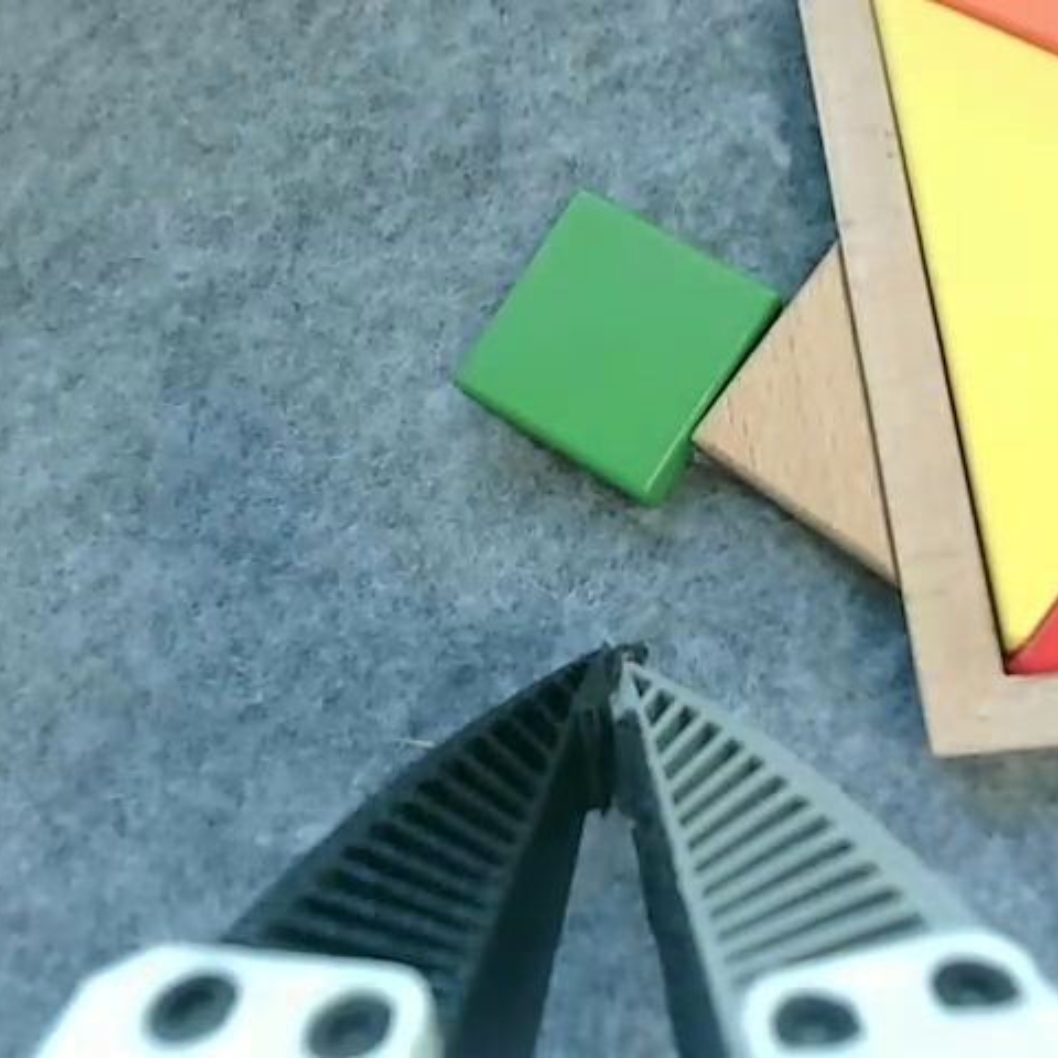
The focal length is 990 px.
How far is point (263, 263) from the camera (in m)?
0.174
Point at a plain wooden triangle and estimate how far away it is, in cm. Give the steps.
Location: (816, 422)
Opposite edges: (696, 444), (867, 414)
Size in pixels = sqrt((867 - 696)^2 + (444 - 414)^2) = 174 px
Real size: about 2.3 cm
Distance from the camera = focal length * real size / size in pixels = 990 * 2.3 / 174 = 13.1 cm
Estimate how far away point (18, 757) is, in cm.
16.8
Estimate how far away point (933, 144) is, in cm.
13.3
